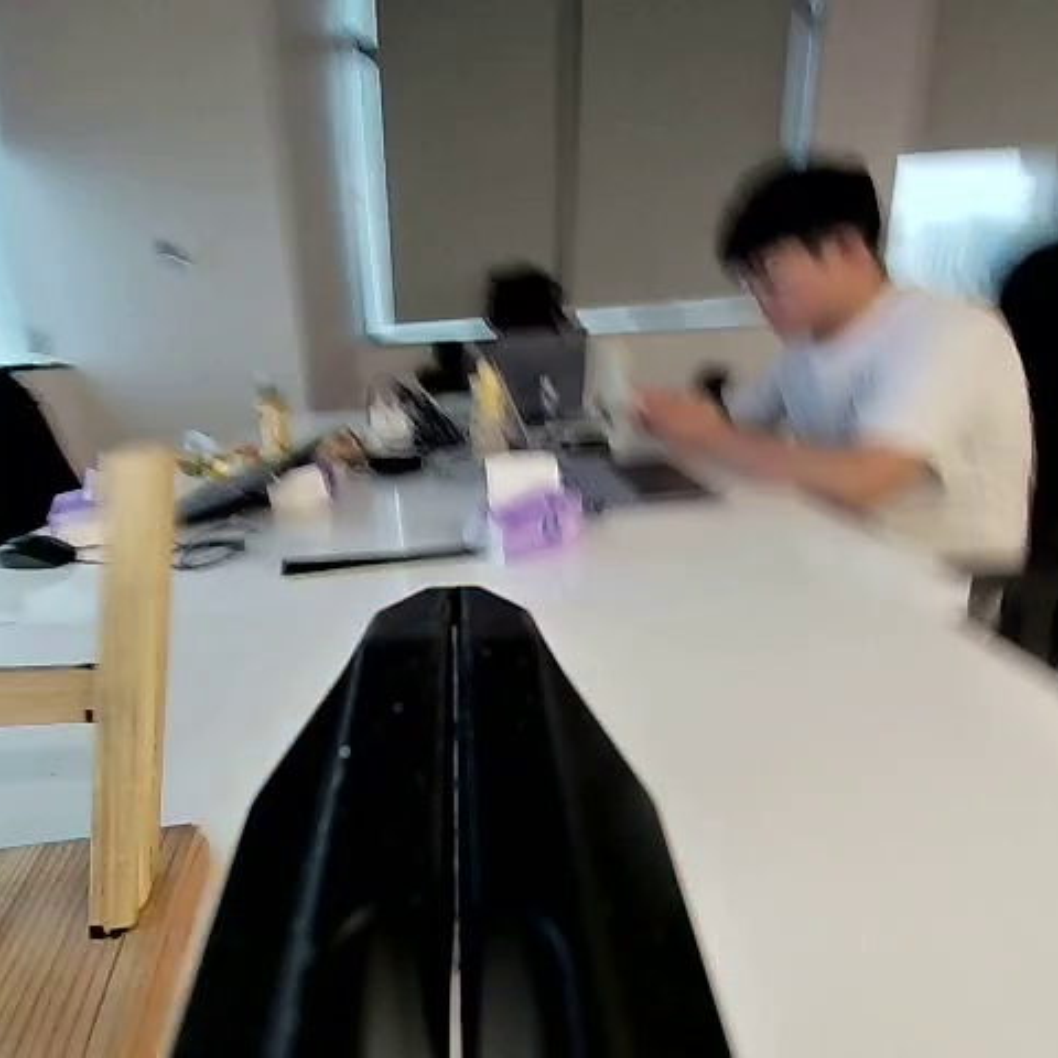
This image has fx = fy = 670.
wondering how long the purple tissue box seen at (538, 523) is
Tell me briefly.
At full length, the purple tissue box seen at (538, 523) measures close to 114 mm.
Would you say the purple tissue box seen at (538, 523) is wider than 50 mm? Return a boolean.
true
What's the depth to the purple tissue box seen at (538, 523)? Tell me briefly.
Measured from the camera, the purple tissue box seen at (538, 523) is 778 mm away.
